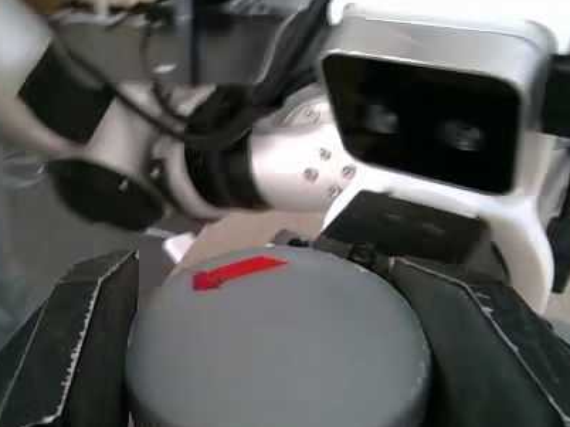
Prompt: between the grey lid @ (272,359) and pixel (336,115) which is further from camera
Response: pixel (336,115)

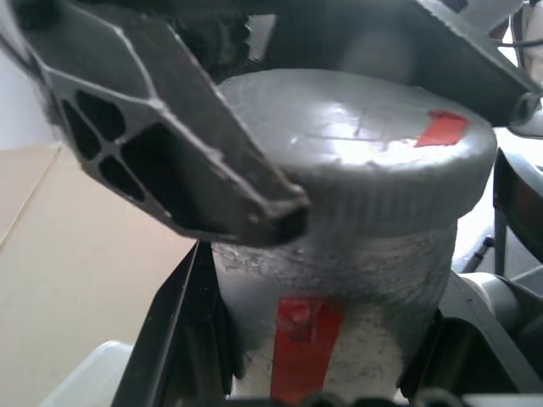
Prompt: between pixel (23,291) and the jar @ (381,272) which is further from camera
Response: pixel (23,291)

